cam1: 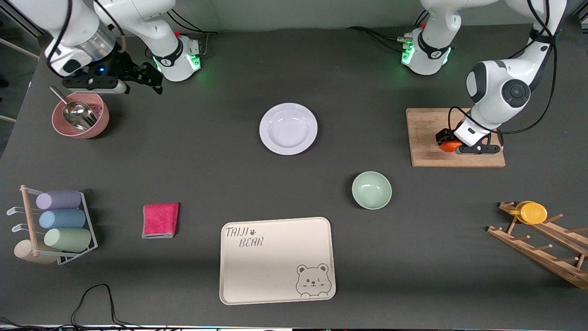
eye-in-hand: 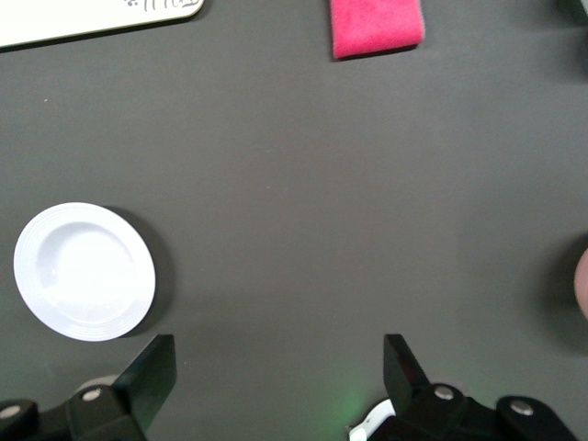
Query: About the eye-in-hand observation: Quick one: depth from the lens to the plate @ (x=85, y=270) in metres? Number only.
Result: 0.566
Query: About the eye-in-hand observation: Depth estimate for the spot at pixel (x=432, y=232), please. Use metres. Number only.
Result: 0.535
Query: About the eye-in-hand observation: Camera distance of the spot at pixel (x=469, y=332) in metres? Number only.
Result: 0.561
